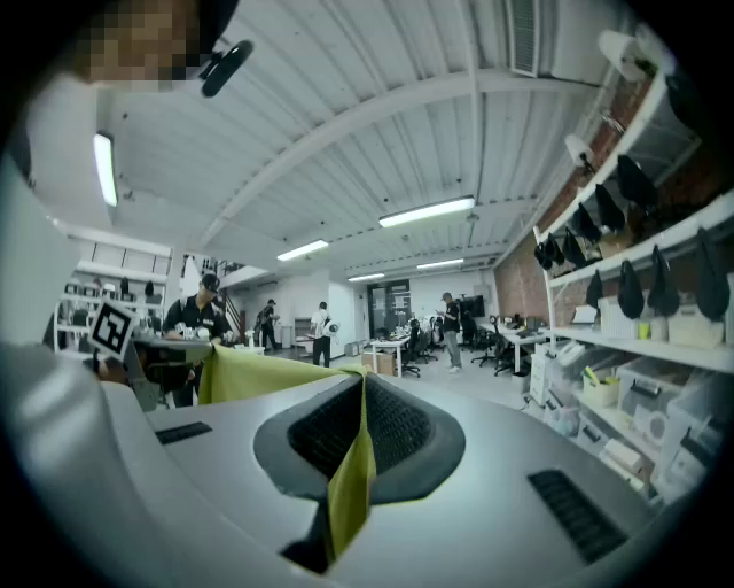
Along the optical axis, the point at [375, 191] is offset behind the point at [497, 154] by 2.6 feet.
Measured in 3D, the distance from the point at [384, 291] to the point at [508, 269] is 11.8 feet.
The point at [310, 217] and the point at [345, 182] sit about 3.1 feet from each other.
The direct distance between the point at [497, 154] and the point at [375, 191] works out to 5.1 feet.
Checking the point at [384, 291] against the point at [310, 217], the farther from the camera turns out to be the point at [384, 291].
